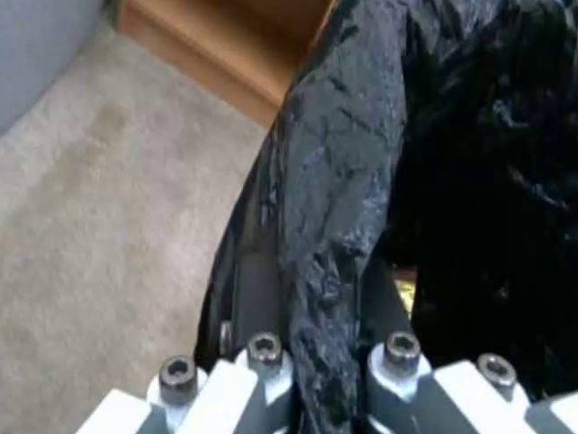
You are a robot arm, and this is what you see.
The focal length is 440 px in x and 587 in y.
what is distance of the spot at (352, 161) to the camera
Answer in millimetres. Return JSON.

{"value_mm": 110}

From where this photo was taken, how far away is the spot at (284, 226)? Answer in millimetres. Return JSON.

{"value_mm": 106}

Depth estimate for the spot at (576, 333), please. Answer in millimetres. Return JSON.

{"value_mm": 228}

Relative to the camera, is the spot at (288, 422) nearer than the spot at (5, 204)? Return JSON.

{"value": true}

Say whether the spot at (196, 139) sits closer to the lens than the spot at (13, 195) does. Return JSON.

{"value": false}

